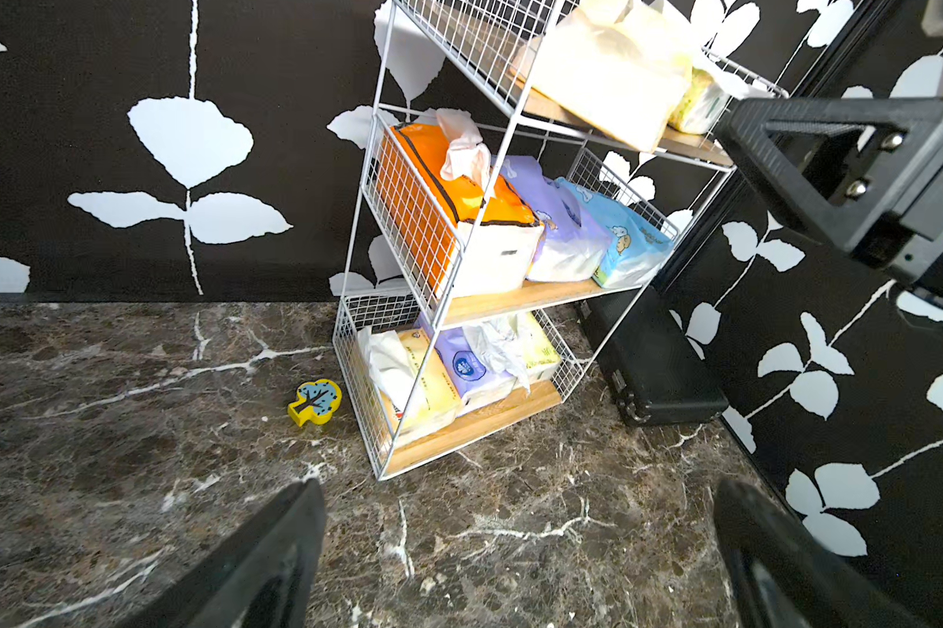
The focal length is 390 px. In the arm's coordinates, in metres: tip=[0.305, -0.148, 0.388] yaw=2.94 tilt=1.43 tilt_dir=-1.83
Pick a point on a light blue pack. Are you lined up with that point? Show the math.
Light blue pack: pixel (623, 245)
Spot straight below the gripper: below the picture
Gap right in the picture: about 0.146 m
Gap up in the picture: about 0.321 m
Picture right, in the arm's axes = (cos(yaw), sin(yaw)) = (cos(2.94), sin(2.94)) = (-0.980, 0.200)
Picture up, in the arm's axes = (-sin(yaw), cos(yaw)) = (-0.200, -0.980)
Move = gap right * picture right + gap up * picture up = 0.146 * (-0.980, 0.200) + 0.321 * (-0.200, -0.980) = (-0.207, -0.285) m
New position = tip + move = (0.305, -0.148) + (-0.207, -0.285) = (0.098, -0.433) m
Distance to move = sqrt((-0.207)^2 + (-0.285)^2) = 0.352 m
Lined up (within 0.02 m)? 0.352 >= 0.02, so no
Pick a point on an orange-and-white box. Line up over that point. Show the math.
Orange-and-white box: pixel (462, 209)
Spot straight below the gripper: below the picture
Gap right in the picture: about -0.031 m
Gap up in the picture: about 0.223 m
Picture right, in the arm's axes = (cos(yaw), sin(yaw)) = (cos(2.94), sin(2.94)) = (-0.980, 0.200)
Picture up, in the arm's axes = (-sin(yaw), cos(yaw)) = (-0.200, -0.980)
Move = gap right * picture right + gap up * picture up = -0.031 * (-0.980, 0.200) + 0.223 * (-0.200, -0.980) = (-0.014, -0.225) m
New position = tip + move = (0.305, -0.148) + (-0.014, -0.225) = (0.291, -0.373) m
Distance to move = sqrt((-0.014)^2 + (-0.225)^2) = 0.225 m
Lined up before the move (within 0.02 m)? 0.225 >= 0.02, so no
